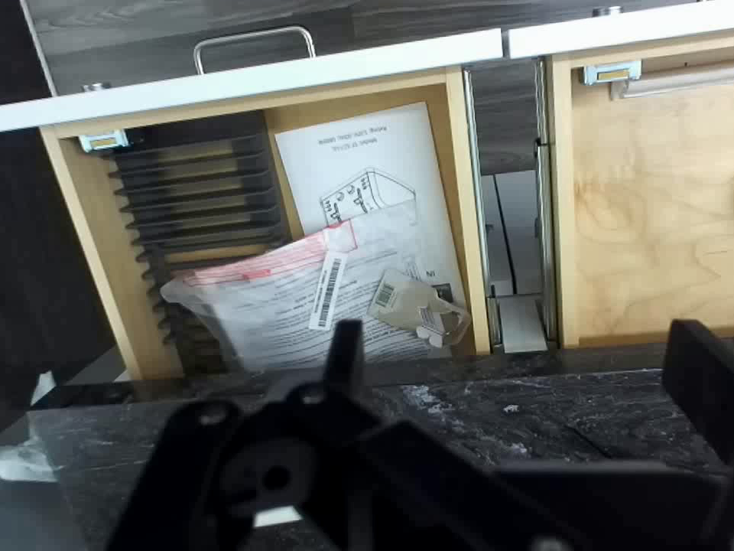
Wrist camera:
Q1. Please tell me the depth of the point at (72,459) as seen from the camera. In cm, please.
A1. 51.3 centimetres

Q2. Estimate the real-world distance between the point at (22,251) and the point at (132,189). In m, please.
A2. 1.079 metres

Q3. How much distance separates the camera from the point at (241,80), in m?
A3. 0.398 metres

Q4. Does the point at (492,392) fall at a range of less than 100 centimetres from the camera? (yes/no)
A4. Yes

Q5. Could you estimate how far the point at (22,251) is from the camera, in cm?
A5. 138.4 centimetres

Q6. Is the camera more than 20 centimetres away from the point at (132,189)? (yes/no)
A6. Yes

